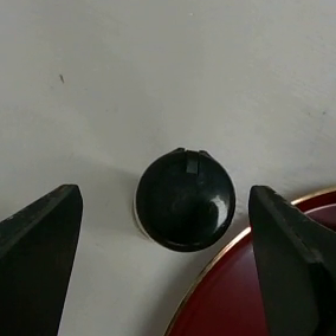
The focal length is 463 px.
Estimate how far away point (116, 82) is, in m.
0.299
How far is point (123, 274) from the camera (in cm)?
27.8
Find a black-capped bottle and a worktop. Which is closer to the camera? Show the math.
Black-capped bottle: at (185, 199), depth: about 18.7 cm
Worktop: at (45, 32), depth: about 29.9 cm
Comparison: 18.7 < 29.9
Answer: black-capped bottle
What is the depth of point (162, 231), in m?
0.184
